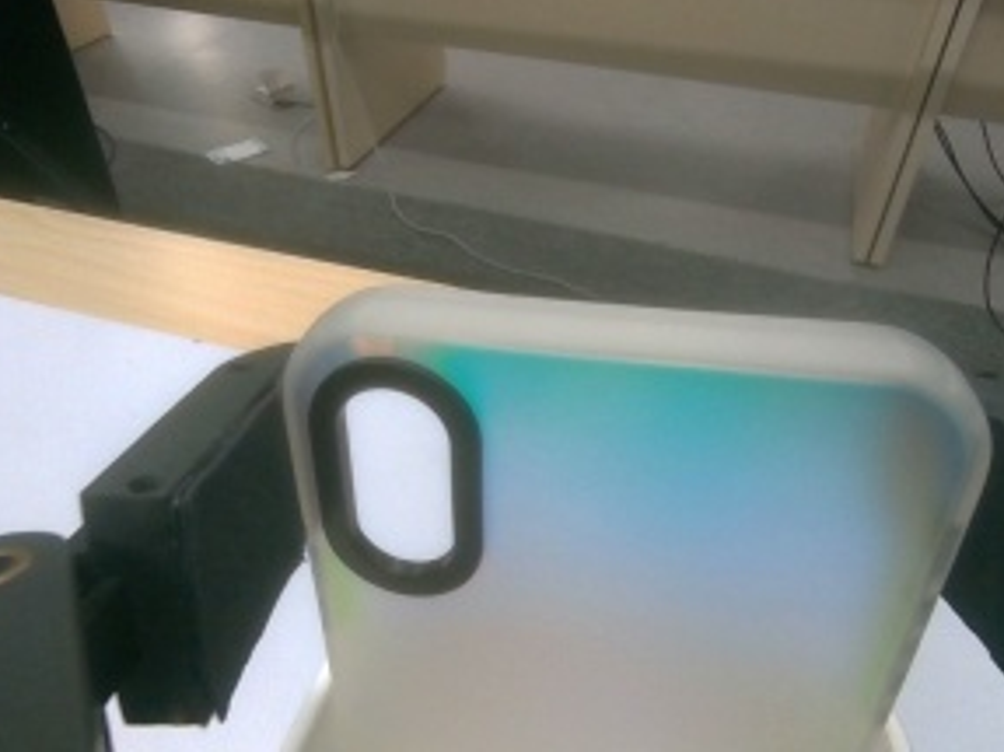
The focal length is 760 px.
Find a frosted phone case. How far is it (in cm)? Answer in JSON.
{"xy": [722, 463], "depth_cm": 7.3}
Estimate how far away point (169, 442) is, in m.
0.075
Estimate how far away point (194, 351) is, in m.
0.342
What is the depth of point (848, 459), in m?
0.072
